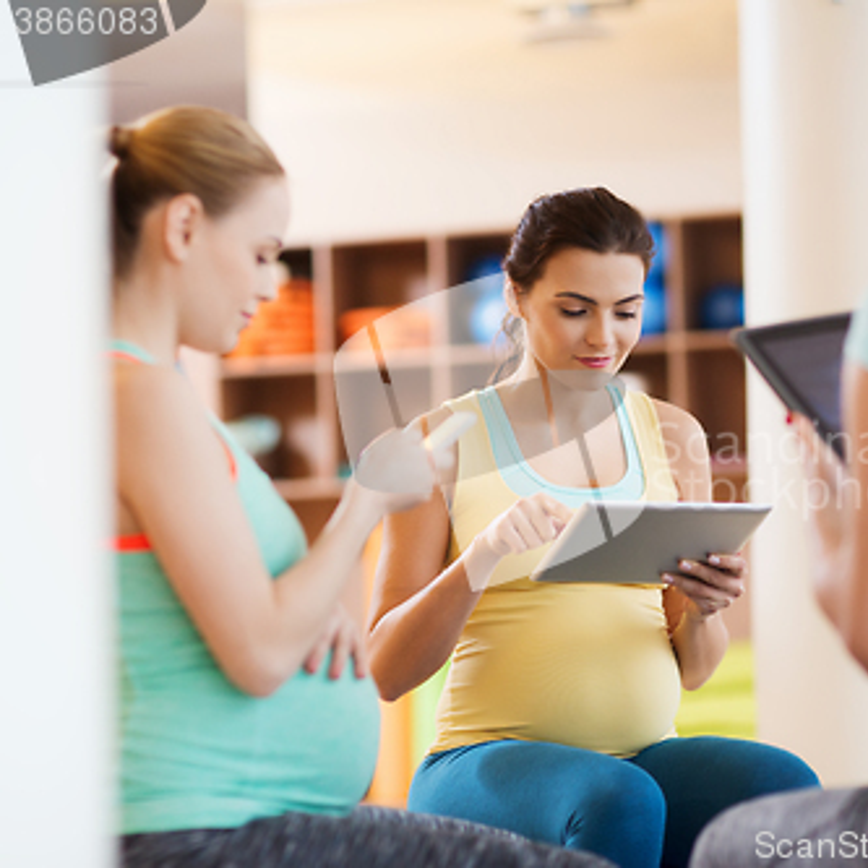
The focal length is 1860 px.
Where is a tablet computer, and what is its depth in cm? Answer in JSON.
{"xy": [645, 540], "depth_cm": 202.6}
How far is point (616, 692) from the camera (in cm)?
221.5
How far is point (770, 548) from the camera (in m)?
2.639
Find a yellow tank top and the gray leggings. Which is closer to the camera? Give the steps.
Yellow tank top: at (556, 624), depth ≈ 222.6 cm
Gray leggings: at (347, 845), depth ≈ 161.6 cm
Compare the depths: 161.6 < 222.6
Closer: gray leggings
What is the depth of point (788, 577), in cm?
260.9
